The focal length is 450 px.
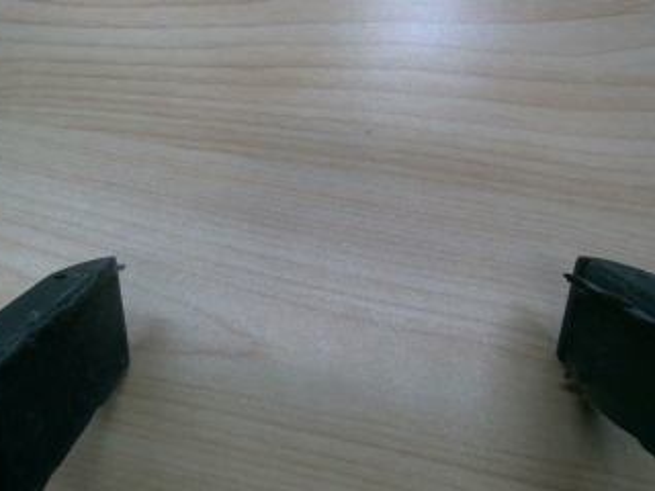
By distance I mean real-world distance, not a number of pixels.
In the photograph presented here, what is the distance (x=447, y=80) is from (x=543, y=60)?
34 mm

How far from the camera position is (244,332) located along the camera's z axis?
4.05 inches

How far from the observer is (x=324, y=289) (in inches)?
4.27

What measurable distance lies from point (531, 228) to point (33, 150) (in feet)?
0.457

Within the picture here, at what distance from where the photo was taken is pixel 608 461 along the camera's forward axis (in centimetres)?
9.4

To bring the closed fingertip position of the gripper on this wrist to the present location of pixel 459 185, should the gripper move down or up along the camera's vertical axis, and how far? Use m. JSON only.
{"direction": "up", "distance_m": 0.025}

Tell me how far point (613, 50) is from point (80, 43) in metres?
0.175

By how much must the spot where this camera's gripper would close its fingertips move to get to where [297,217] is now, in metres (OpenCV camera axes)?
(-0.011, -0.016, 0.004)

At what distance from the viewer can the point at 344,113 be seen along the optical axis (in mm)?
132

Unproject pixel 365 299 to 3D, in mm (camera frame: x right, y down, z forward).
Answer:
(9, 13, 108)

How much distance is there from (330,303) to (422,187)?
0.139ft

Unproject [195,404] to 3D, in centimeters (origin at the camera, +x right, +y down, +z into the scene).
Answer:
(-2.9, 3.5, 9.5)

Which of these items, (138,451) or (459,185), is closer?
(138,451)

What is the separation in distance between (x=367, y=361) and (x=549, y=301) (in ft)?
0.155

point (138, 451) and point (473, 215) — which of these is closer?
point (138, 451)

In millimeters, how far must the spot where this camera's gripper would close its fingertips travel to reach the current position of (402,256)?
17

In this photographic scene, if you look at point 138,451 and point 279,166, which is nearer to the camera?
point 138,451

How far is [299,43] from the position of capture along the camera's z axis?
145 millimetres

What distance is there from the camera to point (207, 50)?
0.465 feet

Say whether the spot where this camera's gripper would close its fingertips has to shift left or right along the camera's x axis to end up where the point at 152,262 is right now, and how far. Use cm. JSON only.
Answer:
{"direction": "left", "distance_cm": 4.7}

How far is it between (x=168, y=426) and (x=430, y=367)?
2.32 inches

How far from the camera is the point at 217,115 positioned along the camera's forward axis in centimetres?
13.0

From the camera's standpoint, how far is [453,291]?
0.110m

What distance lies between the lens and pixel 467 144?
0.427 feet

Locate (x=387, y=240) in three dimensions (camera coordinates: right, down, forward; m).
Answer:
(0.015, -0.001, 0.115)
